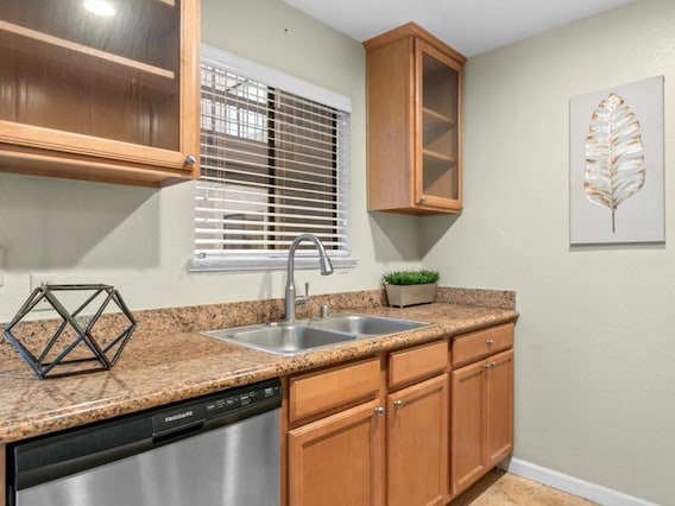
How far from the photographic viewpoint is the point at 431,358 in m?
1.86

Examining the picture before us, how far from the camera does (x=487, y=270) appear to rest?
2.60 m

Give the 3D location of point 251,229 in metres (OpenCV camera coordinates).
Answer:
(-0.39, -0.11, 2.06)

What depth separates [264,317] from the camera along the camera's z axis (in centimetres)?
202

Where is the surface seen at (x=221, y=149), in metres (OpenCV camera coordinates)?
(-0.49, -0.44, 1.93)

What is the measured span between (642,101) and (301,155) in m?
1.63

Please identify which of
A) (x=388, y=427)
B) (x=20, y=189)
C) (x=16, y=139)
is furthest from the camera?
(x=388, y=427)

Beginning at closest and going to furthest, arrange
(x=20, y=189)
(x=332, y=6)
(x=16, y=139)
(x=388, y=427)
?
(x=16, y=139) → (x=20, y=189) → (x=388, y=427) → (x=332, y=6)

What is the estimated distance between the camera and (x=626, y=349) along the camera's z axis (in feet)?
6.90

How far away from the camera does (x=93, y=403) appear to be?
3.14 ft

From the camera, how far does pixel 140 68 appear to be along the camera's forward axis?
1.42m

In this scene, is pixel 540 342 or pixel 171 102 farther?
pixel 540 342

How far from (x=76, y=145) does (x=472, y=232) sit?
2.10m

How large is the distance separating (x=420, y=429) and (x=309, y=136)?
1.50m

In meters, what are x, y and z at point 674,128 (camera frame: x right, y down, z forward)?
(1.52, -0.56, 1.97)

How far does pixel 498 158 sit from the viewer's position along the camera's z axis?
2.56 meters

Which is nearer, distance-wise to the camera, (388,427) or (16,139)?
(16,139)

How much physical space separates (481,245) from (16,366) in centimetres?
224

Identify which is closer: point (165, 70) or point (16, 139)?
point (16, 139)

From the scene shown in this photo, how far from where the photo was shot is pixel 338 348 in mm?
1465

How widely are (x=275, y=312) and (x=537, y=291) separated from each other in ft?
4.65

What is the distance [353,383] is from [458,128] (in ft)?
5.87

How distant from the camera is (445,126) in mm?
2610
